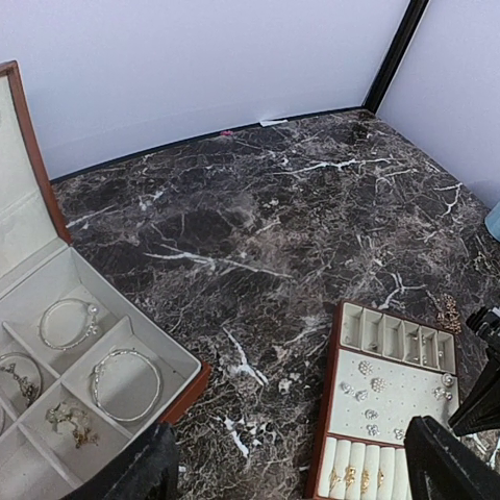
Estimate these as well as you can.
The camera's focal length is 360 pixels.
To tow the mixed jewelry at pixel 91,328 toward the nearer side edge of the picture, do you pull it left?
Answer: Yes.
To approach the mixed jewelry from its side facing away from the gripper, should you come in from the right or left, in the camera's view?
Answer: Left.
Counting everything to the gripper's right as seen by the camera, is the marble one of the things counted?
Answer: No.
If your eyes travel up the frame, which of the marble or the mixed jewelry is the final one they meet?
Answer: The marble.
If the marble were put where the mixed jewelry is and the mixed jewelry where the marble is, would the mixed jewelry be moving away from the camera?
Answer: Yes.
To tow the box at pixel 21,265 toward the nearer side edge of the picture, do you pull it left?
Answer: Yes.
